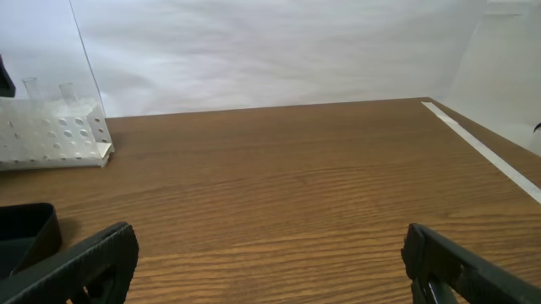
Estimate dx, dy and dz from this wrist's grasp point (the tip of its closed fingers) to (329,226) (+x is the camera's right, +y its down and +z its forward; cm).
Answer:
(7.1, 5.8, 23.8)

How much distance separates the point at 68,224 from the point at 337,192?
34.4 cm

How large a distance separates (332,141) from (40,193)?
0.457m

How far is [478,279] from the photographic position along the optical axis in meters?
0.062

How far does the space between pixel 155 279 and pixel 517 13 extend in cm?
80.8

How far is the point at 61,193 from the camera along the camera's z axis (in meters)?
0.375

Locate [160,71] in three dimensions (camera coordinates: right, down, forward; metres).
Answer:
(-0.222, -0.168, 0.553)

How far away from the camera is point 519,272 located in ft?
0.940

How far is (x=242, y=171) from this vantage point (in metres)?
0.426

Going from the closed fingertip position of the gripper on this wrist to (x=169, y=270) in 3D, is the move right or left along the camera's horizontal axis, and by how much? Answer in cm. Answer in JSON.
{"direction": "left", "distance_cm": 10.4}

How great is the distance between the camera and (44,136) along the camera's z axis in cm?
39.8

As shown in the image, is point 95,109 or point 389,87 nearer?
point 95,109

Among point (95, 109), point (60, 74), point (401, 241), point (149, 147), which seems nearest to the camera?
point (401, 241)

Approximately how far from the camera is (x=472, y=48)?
0.658 m

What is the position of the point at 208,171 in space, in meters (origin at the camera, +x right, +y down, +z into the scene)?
(-0.096, 0.025, 0.427)

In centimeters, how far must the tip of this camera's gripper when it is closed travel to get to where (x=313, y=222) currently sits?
25.4

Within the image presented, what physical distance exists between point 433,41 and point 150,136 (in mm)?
658

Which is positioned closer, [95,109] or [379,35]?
[95,109]

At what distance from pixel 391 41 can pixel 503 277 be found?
0.660m

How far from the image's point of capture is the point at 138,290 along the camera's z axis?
25.9 cm

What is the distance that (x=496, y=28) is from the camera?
60.5 centimetres

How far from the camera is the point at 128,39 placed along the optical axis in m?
0.511

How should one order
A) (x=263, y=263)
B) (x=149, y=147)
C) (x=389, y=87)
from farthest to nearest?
(x=389, y=87) > (x=149, y=147) > (x=263, y=263)

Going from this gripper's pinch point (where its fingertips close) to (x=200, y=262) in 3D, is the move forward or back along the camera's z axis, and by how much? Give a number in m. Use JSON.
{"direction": "forward", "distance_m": 0.191}

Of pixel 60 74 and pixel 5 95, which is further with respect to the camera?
pixel 60 74

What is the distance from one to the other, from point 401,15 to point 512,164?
364 millimetres

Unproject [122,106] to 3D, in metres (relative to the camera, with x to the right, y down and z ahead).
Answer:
(-0.310, -0.101, 0.576)
